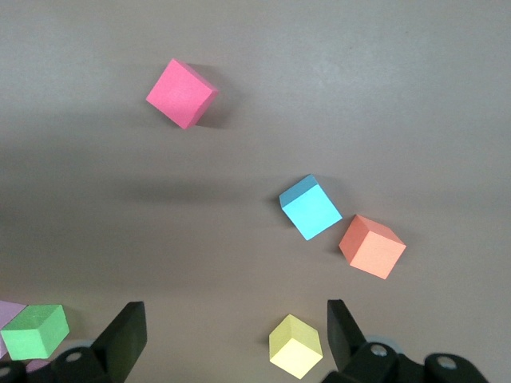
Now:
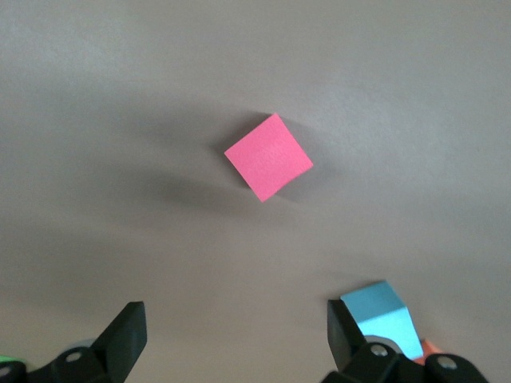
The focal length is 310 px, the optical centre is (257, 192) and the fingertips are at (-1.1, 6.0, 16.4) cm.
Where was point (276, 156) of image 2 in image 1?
[184, 91]
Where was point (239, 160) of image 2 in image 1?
[158, 102]
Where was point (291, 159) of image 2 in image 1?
[195, 91]
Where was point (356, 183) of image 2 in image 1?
[262, 100]
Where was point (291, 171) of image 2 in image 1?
[197, 101]
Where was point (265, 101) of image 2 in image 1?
[173, 55]
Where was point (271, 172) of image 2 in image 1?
[184, 105]
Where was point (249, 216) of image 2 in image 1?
[183, 146]
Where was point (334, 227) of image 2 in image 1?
[254, 139]
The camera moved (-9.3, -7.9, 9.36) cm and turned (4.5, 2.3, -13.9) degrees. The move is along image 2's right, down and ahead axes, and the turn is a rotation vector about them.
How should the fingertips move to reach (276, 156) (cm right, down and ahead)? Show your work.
Same point in image 1: (184, 91)
Lens distortion: small
With the camera's turn undone = (184, 91) rotated by (-4.5, -2.3, 13.9) degrees = (196, 101)
Parallax in x = 196 - 276 = -80 px
Pixels from centre = 196 - 257 = -61 px
Depth = (focal length * move right - pixels from centre * move ahead) / parallax = (310 * (-9.3) - (-61) * 9.36) / (-80) = (-2883 - (-570.96)) / (-80) = -2312.04 / (-80) = 28.9 cm
Right of the camera = (x - centre x) * depth / focal length = (276 - 257) * 28.9 / 310 = 1.8 cm
Down from the camera = (y - centre y) * depth / focal length = (156 - 192) * 28.9 / 310 = -3.4 cm
Offset = (right, down, depth) - fingertips = (1.8, -3.4, 28.9) - (-1.1, 6.0, 16.4) = (2.9, -9.4, 12.5) cm
Is that point where the fingertips would close? no
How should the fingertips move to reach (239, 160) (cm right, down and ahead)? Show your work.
Same point in image 1: (158, 102)
Lens distortion: small
With the camera's turn undone = (158, 102) rotated by (-4.5, -2.3, 13.9) degrees = (168, 104)
Parallax in x = 168 - 239 = -71 px
Pixels from centre = 168 - 257 = -89 px
Depth = (focal length * move right - pixels from centre * move ahead) / parallax = (310 * (-9.3) - (-89) * 9.36) / (-71) = (-2883 - (-833.04)) / (-71) = -2049.96 / (-71) = 28.9 cm
Right of the camera = (x - centre x) * depth / focal length = (239 - 257) * 28.9 / 310 = -1.7 cm
Down from the camera = (y - centre y) * depth / focal length = (160 - 192) * 28.9 / 310 = -3.0 cm
Offset = (right, down, depth) - fingertips = (-1.7, -3.0, 28.9) - (-1.1, 6.0, 16.4) = (-0.6, -9.0, 12.5) cm
Is that point where the fingertips would close? no
